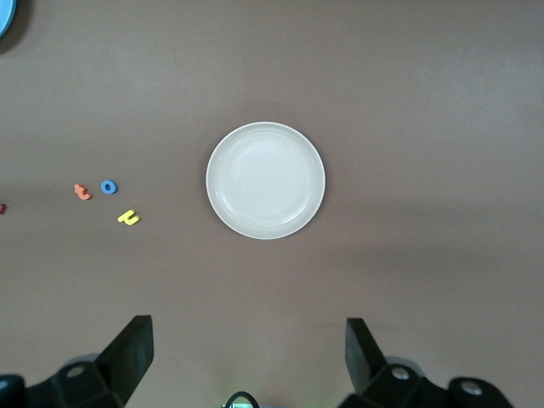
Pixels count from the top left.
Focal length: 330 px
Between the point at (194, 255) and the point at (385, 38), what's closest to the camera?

the point at (385, 38)

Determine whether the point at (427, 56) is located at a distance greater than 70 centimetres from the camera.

no

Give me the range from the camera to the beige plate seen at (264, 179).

57.2 centimetres

